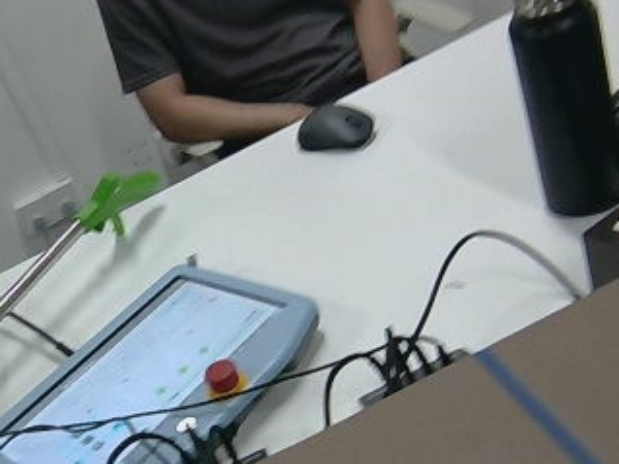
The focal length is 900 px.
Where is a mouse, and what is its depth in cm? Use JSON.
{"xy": [332, 127], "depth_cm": 110.6}
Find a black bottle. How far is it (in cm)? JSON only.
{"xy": [555, 32], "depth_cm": 71.1}
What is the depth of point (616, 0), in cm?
111.5
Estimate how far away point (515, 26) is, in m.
0.737
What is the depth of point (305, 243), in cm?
95.9
